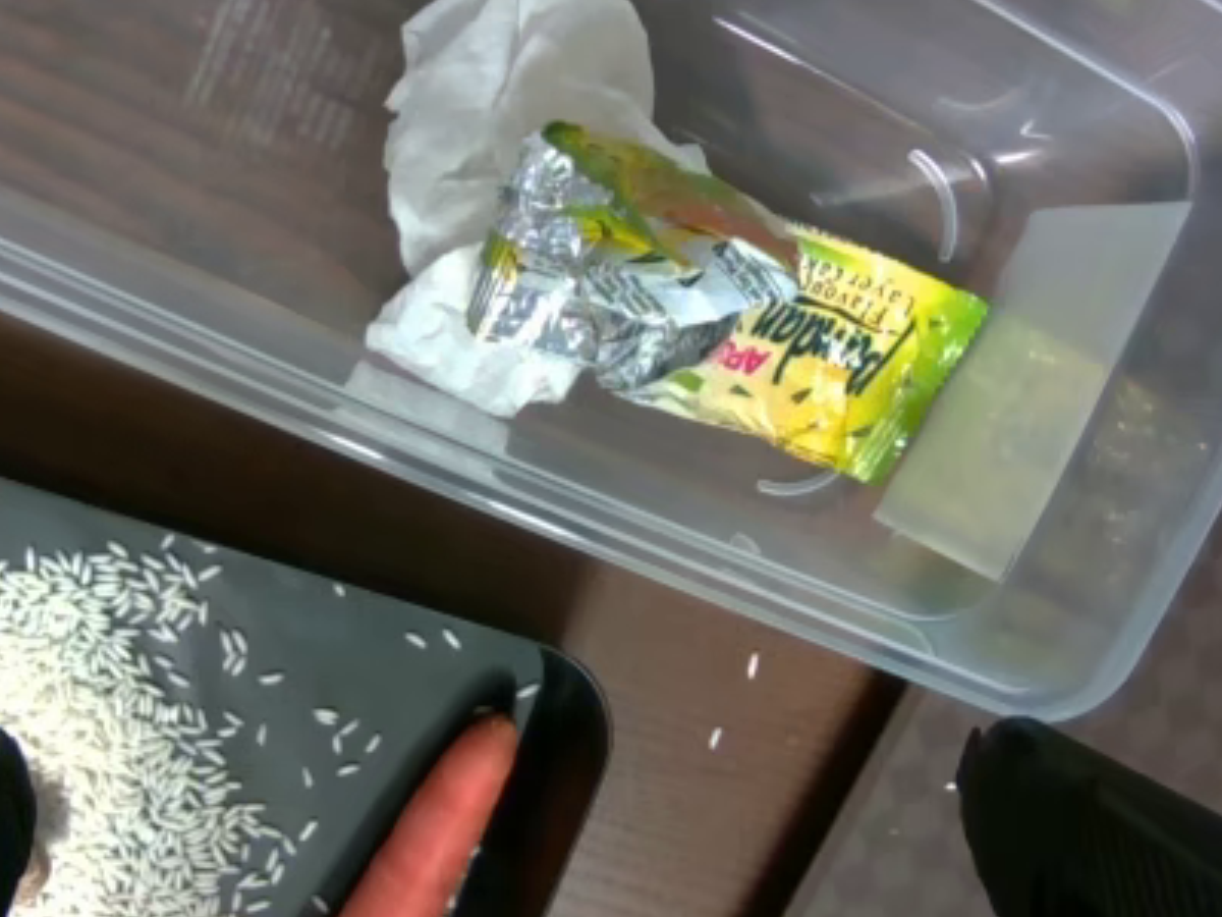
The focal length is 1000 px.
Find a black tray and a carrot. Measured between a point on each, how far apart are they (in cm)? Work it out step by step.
Black tray: pixel (386, 661), depth ≈ 26.8 cm
Carrot: pixel (429, 851), depth ≈ 26.0 cm
Difference in the image plane ≈ 5.0 cm
Depth difference = 26.8 - 26.0 = 0.8 cm
Straight-line distance = √(difference in the image plane² + depth difference²) = √(5.0² + 0.8²) = 5.1 cm
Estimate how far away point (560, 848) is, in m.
0.253
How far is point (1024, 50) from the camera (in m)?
0.208
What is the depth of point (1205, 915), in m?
0.064
